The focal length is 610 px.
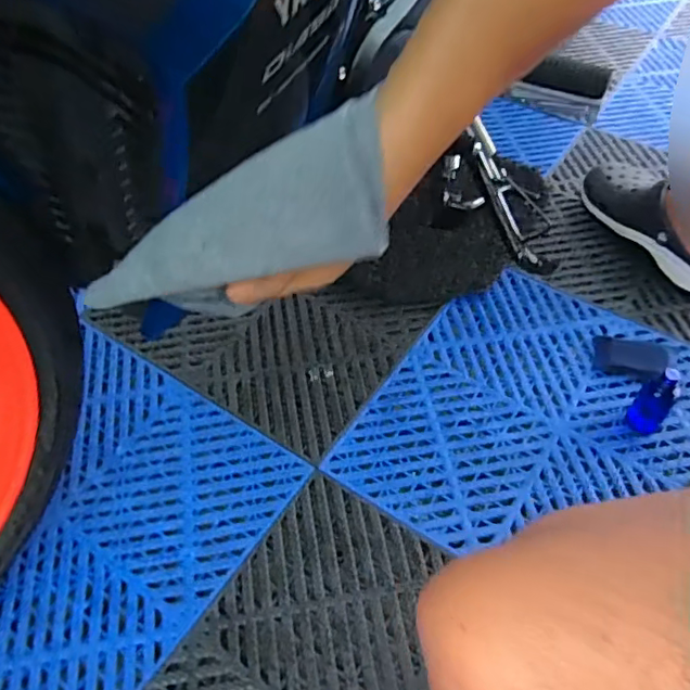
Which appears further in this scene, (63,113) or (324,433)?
(324,433)

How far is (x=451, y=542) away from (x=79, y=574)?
0.373m

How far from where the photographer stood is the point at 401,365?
29.40 inches

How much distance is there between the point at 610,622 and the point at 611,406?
45.1 centimetres

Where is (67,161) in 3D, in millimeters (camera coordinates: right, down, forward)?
(-232, -154, 511)

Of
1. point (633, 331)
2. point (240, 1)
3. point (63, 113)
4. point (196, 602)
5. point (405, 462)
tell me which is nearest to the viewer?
point (240, 1)

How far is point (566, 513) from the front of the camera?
0.375 metres

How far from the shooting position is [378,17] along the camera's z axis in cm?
50.2

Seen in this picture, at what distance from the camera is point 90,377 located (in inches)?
29.57

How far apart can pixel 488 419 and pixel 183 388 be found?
0.363 metres

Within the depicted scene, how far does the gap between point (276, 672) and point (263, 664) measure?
0.014 m

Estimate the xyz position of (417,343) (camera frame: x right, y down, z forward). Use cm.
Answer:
(9.1, -0.2, 76.7)

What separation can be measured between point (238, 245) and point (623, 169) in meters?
0.716

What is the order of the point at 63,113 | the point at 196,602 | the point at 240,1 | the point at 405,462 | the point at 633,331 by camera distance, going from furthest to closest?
the point at 633,331 → the point at 405,462 → the point at 196,602 → the point at 63,113 → the point at 240,1

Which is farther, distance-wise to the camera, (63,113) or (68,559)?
(68,559)

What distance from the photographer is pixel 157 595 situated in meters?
0.592

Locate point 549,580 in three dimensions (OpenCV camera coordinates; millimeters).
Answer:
(109, 125, 324)

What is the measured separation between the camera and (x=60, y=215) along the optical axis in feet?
1.795

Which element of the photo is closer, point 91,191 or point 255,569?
point 91,191

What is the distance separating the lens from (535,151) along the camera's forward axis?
39.05 inches

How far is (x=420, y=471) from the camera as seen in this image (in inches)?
26.09

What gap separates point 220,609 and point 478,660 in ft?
1.116

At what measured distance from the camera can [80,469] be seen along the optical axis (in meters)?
0.678
